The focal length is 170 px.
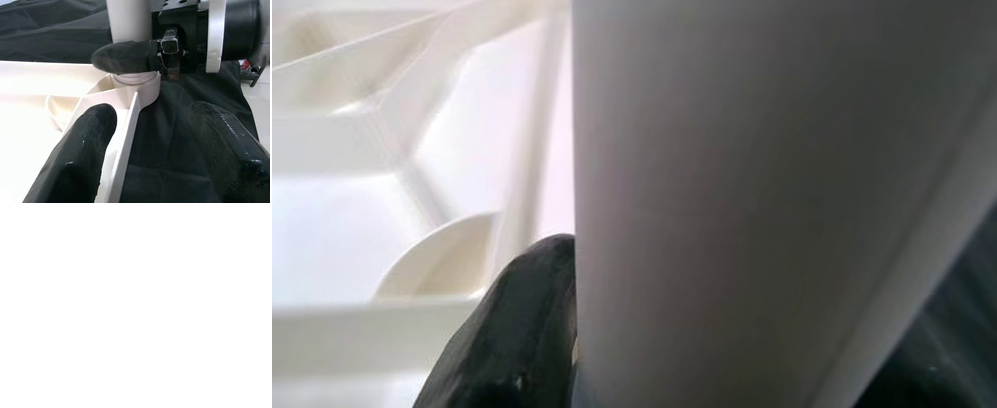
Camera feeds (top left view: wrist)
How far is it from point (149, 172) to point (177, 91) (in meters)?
0.117

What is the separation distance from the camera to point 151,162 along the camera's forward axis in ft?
0.567

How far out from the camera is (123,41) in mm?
148

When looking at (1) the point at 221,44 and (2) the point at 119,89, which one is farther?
(2) the point at 119,89

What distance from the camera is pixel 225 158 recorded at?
0.062 m

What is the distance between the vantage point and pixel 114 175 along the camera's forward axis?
0.113 metres

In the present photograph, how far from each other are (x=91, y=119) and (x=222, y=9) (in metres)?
0.101

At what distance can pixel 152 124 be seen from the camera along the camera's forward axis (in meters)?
0.204

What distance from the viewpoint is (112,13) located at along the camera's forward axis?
141 mm

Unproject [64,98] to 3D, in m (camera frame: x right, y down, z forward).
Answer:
(-0.092, -0.003, 0.209)

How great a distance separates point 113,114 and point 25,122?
16.5 cm

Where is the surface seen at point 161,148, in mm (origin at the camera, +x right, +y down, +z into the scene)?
(26, 51, 182)

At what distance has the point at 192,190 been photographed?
0.150 m

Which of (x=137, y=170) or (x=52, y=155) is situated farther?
(x=137, y=170)

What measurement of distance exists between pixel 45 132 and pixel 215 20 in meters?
0.197

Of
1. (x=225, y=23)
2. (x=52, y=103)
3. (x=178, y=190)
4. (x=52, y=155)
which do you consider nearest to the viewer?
(x=52, y=155)

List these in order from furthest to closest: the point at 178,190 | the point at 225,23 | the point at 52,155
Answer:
the point at 178,190, the point at 225,23, the point at 52,155

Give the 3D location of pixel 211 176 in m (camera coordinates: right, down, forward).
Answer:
(0.032, 0.032, 0.072)

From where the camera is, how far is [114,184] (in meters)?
0.113

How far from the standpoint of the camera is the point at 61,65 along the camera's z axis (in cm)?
20.5

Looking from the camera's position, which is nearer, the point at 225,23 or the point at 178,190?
the point at 225,23

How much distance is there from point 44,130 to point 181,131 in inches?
6.23
